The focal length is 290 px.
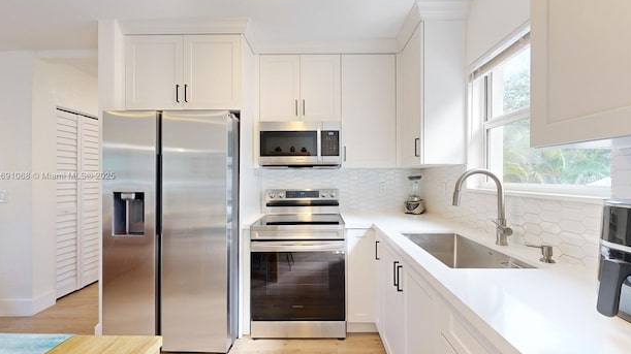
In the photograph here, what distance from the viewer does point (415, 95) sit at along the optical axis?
2.17 m

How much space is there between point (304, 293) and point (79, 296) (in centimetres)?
251

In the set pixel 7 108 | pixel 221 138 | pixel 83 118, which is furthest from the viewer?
pixel 83 118

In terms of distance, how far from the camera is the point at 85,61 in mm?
2753

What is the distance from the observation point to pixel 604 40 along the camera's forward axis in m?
0.64

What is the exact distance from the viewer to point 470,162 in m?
2.04

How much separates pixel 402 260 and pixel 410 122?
1.20 m

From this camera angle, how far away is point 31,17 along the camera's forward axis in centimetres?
211

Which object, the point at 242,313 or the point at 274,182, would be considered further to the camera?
the point at 274,182

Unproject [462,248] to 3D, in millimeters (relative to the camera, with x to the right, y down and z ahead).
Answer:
(896, 436, 1801)

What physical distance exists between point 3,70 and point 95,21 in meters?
1.33

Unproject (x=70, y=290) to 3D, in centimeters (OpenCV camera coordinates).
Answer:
(-255, 118, 303)

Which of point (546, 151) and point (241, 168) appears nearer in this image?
point (546, 151)

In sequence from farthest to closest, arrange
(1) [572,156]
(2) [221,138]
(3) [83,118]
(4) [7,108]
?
(3) [83,118]
(4) [7,108]
(2) [221,138]
(1) [572,156]

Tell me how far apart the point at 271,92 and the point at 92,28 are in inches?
56.8

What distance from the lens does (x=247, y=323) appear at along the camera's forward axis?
7.34 ft

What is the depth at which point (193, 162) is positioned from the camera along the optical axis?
2000 mm

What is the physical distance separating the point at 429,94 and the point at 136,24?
2.22 metres

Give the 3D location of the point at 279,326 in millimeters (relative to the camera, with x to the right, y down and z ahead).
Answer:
(-271, 1124, 2199)

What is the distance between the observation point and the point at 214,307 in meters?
2.01

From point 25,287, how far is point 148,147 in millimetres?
2009

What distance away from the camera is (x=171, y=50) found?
7.36 ft
